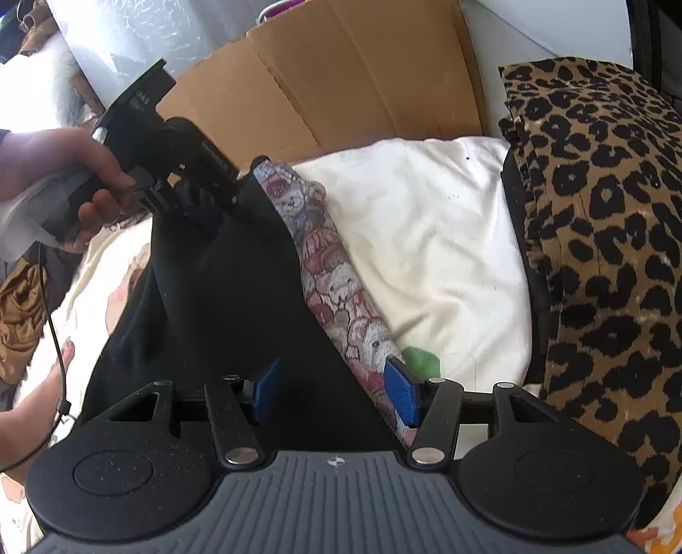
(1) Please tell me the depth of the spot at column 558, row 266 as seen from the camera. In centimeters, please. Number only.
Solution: 11.8
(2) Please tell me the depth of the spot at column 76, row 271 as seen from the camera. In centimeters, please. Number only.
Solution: 50.1
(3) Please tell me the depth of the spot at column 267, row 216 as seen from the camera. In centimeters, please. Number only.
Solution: 29.0
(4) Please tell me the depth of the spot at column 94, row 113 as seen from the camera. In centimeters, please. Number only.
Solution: 52.5
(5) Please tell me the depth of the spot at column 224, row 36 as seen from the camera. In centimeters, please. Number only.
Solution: 38.2
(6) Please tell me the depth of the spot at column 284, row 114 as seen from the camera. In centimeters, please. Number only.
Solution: 38.9
